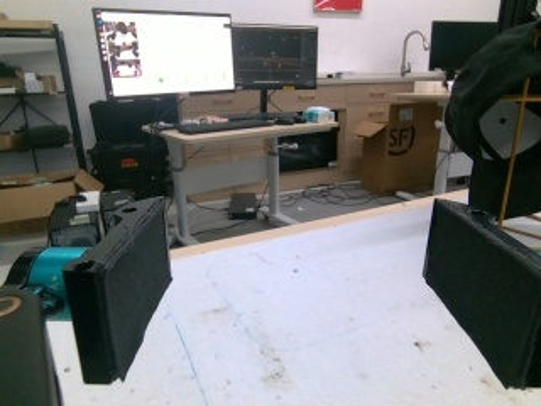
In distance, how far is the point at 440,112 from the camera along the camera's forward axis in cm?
258.6

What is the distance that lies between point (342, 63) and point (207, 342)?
137.84 inches

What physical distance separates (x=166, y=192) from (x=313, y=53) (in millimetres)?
1458

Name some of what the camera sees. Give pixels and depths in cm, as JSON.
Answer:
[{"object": "cap", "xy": [535, 110], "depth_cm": 52.1}]

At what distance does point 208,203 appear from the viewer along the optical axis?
270.1cm

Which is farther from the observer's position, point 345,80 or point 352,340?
point 345,80

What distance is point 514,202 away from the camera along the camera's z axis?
0.512 m

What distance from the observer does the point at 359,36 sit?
3.407 m

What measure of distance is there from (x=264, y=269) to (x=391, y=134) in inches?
93.31

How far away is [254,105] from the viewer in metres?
2.643

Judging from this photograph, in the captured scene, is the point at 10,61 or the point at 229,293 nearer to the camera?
the point at 229,293

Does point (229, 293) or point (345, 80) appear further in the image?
point (345, 80)

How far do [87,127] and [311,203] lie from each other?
5.946 ft

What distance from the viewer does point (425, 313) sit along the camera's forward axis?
335 mm

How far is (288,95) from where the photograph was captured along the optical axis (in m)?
2.714

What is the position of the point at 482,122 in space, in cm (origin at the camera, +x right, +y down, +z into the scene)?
(32.0, -12.1, 55.9)

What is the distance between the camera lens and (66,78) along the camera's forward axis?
2.500 meters

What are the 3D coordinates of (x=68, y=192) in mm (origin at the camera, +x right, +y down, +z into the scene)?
(-1207, -65, 2156)
